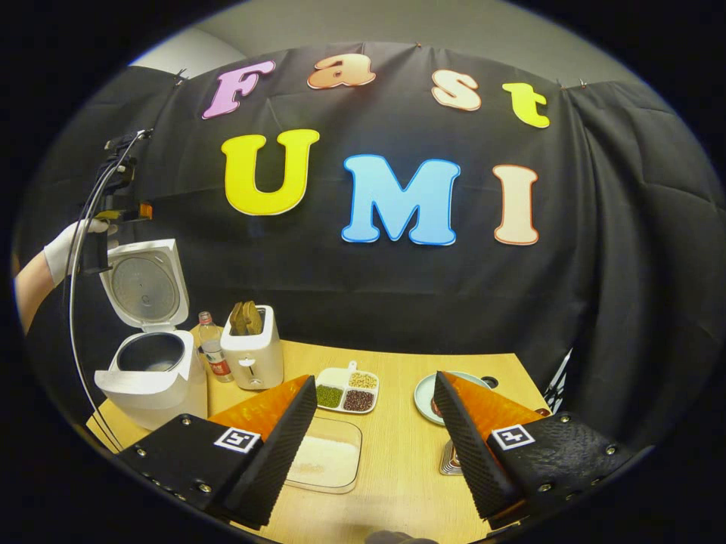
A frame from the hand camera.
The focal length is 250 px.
The camera is separated from the spot at (389, 223) by 71 centimetres.
A straight line from the spot at (207, 152) to the spot at (549, 128) would be 129 centimetres long.
From the viewpoint of this photo, the spot at (549, 128) is 57 centimetres away.
The camera sees the spot at (290, 318) at a depth of 79 centimetres.
